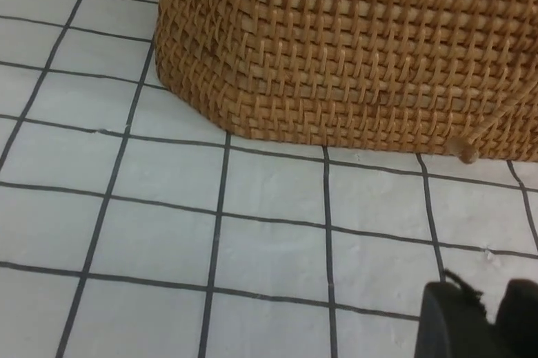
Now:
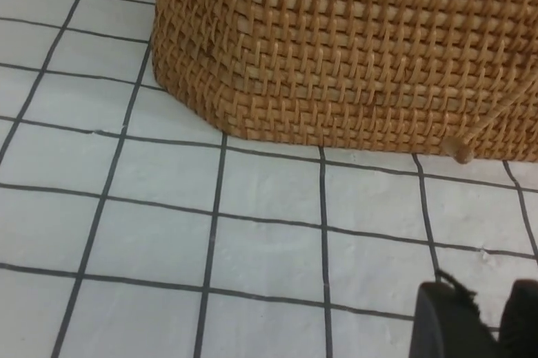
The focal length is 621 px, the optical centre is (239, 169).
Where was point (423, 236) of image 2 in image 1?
[427, 236]
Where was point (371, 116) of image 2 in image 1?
[375, 115]
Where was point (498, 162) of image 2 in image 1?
[502, 162]
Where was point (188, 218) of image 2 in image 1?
[192, 217]
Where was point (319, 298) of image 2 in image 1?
[324, 298]
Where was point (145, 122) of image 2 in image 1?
[148, 121]
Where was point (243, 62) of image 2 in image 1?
[247, 62]
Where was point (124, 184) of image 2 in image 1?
[128, 183]
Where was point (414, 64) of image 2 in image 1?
[419, 63]
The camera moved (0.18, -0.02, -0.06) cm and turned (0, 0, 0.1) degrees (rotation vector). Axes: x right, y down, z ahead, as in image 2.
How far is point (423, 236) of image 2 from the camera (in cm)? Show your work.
In image 1: (427, 236)
Lens distortion: small
With the camera's turn undone = (427, 236) rotated by (0, 0, -0.1) degrees = (427, 236)
Disparity in x = 427 − 423 = 4 px, too small to triangulate
Estimated depth ≈ 27.7 cm
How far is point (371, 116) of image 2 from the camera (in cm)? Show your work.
In image 1: (375, 115)
Lens distortion: small
With the camera's turn undone = (375, 115) rotated by (0, 0, -0.1) degrees = (375, 115)
Disparity in x = 375 − 371 = 4 px, too small to triangulate
Estimated depth ≈ 29.3 cm
